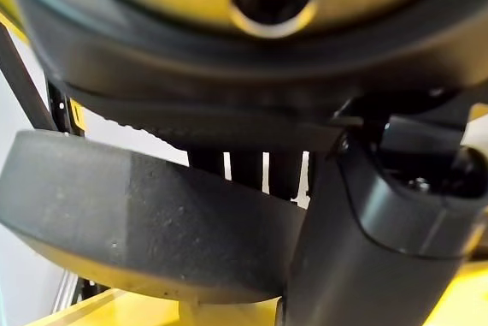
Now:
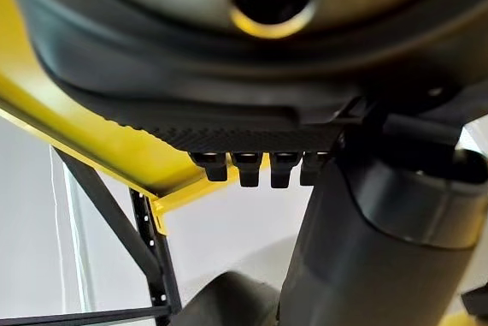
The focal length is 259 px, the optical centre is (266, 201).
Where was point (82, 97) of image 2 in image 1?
on the gripper
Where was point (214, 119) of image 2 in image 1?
on the gripper
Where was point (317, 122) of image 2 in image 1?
on the gripper
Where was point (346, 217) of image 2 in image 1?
on the gripper
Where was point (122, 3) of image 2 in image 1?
on the gripper
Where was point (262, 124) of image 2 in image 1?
on the gripper
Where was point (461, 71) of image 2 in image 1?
on the gripper
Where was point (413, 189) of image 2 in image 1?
on the gripper
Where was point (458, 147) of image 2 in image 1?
on the gripper
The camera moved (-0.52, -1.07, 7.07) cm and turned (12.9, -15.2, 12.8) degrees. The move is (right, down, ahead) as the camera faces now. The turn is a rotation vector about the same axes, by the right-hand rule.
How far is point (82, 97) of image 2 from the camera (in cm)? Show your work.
In image 1: it moves with the camera, so can't triangulate
Depth ~ 6.2 cm
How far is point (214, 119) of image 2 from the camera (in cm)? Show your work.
In image 1: it moves with the camera, so can't triangulate
Depth ~ 6.5 cm
